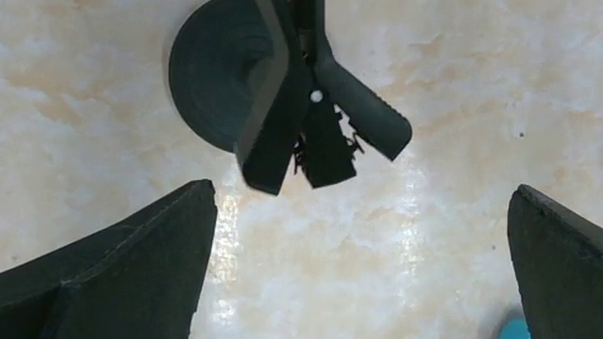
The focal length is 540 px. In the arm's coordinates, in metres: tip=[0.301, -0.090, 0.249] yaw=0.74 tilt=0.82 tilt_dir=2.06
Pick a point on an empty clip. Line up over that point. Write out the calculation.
Empty clip: pixel (293, 67)
Where the gripper would land: (342, 188)
Error right in the image ≈ -0.016 m
Error up in the image ≈ 0.035 m
Image right, in the arm's axes = (cos(yaw), sin(yaw)) = (cos(0.74), sin(0.74)) = (0.738, 0.674)
Image up, in the arm's axes = (-sin(yaw), cos(yaw)) = (-0.674, 0.738)
Move = error right · image right + error up · image up = -0.016 · (0.738, 0.674) + 0.035 · (-0.674, 0.738) = (-0.035, 0.015) m
New position = tip + move = (0.301, -0.090) + (-0.035, 0.015) = (0.266, -0.075) m
Distance to move = √((-0.035)² + 0.015²) = 0.038 m
Lined up before moving (within 0.02 m)? 0.038 ≥ 0.02, so no
